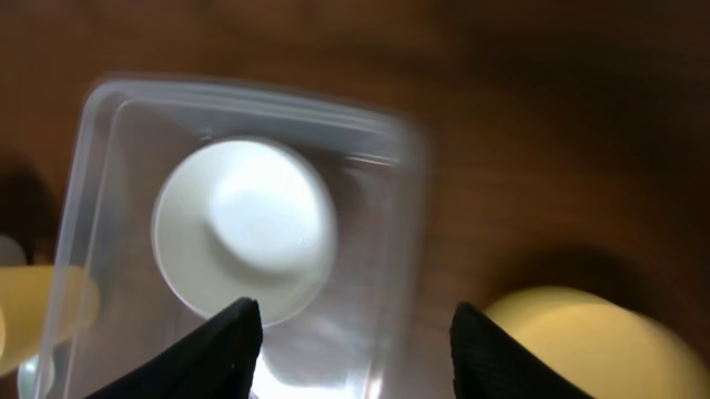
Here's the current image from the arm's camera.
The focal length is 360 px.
Q1. What is the Euclidean distance from the gripper fingertips to the yellow cup at (26,280) (meters)? Just the number.
A1. 0.285

Q2. Is the gripper lined up with the white bowl at (245,214) to within 0.037 m? (yes/no)
A2. No

Q3. Measure the sideways offset of the container at (151,120) from the jaws. Measure in meters. Just the number. Use signs: + is left.
A3. 0.175

Q4. Checking: how far is the container at (151,120) from my camera right now (meters)? Just the number.
A4. 0.310

Q5. From the fingertips, how far forward (along the gripper axis) is the white bowl at (245,214) (meters)? Just the number.
A5. 0.158

